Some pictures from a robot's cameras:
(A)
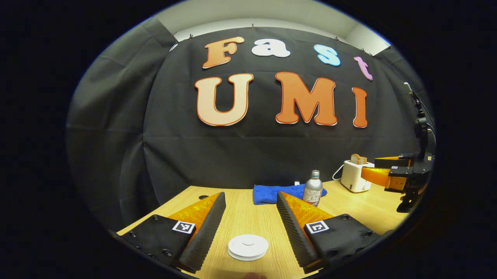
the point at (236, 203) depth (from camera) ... 19.2 in
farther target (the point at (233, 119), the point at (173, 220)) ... the point at (233, 119)
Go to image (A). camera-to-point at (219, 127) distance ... 23.7 in
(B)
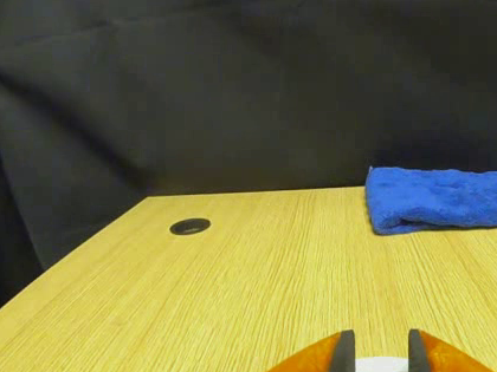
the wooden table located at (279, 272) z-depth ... 14.3 in
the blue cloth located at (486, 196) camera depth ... 15.3 in
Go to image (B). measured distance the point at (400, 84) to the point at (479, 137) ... 6.1 in
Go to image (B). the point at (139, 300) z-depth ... 13.6 in
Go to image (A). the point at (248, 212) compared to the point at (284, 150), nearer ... the point at (248, 212)
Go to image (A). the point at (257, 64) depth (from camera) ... 22.4 in
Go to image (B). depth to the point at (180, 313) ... 12.4 in
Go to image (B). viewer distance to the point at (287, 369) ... 4.4 in
